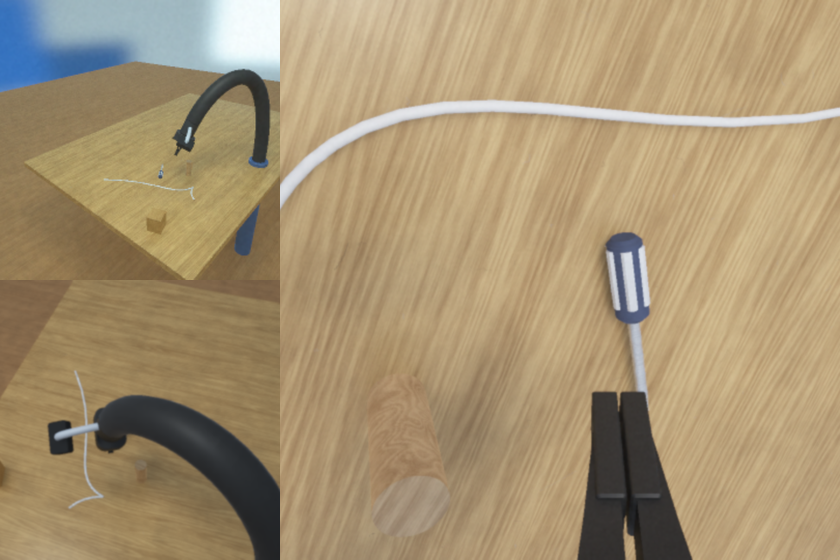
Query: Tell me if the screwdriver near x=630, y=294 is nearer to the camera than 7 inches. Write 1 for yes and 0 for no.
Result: 0
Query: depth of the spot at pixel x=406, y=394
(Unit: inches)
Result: 9.1
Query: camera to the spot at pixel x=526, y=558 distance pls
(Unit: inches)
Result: 12.7
